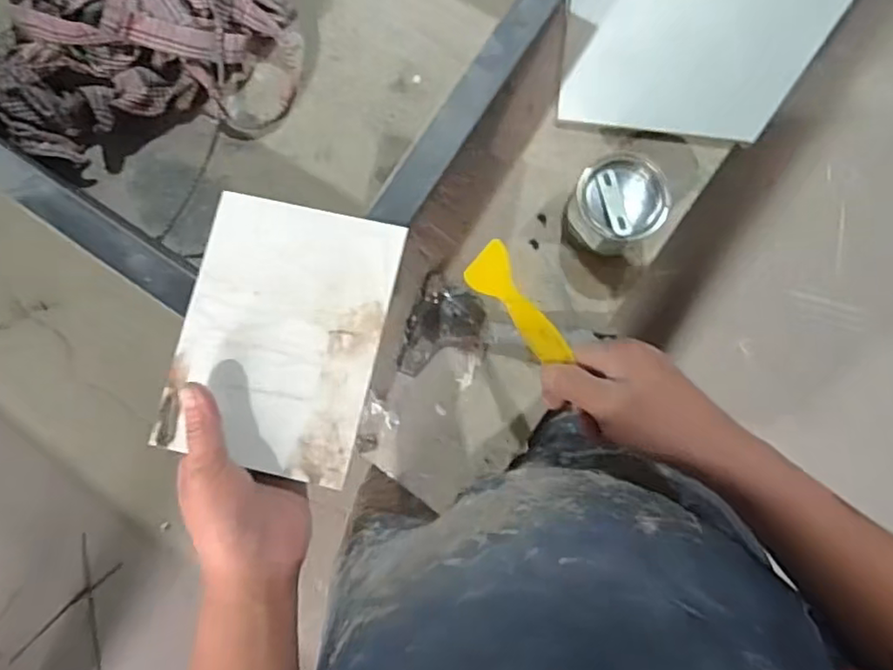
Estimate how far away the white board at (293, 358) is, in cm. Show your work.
Edges: (310, 208), (246, 470)
True size: about 19.4 cm
Apparent size = sqrt((310 - 246)^2 + (470 - 208)^2) = 270 px
Focal length: about 630 px
Depth = focal length * true size / apparent size = 630 * 19.4 / 270 = 45.3 cm
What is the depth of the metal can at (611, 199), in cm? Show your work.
Edges: (566, 205), (671, 205)
True size: about 9.8 cm
Apparent size = 671 - 566 = 105 px
Depth = focal length * true size / apparent size = 630 * 9.8 / 105 = 58.8 cm
